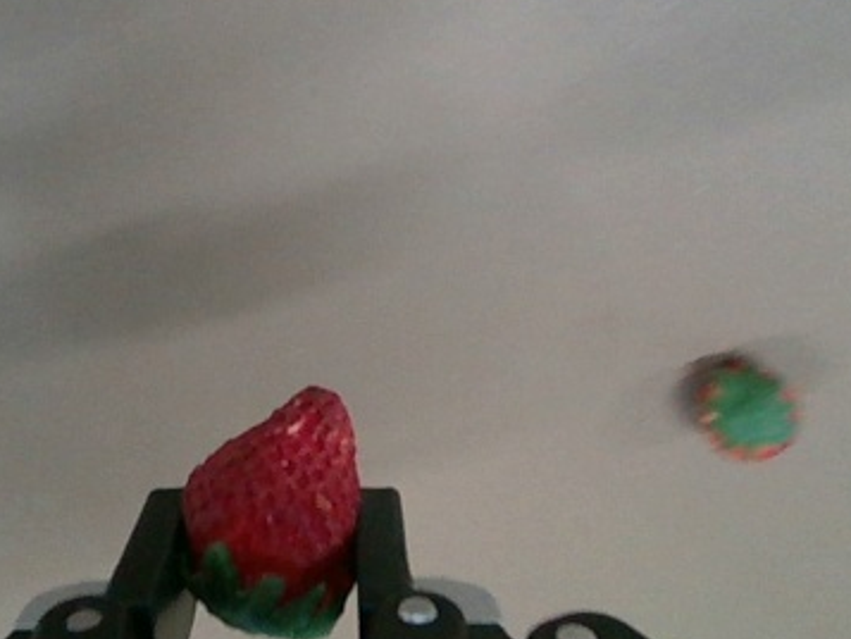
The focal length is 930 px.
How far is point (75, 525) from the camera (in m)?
0.328
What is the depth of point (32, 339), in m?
0.290
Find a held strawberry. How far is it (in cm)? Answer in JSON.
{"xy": [272, 497], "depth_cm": 14.6}
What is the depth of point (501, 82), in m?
0.261
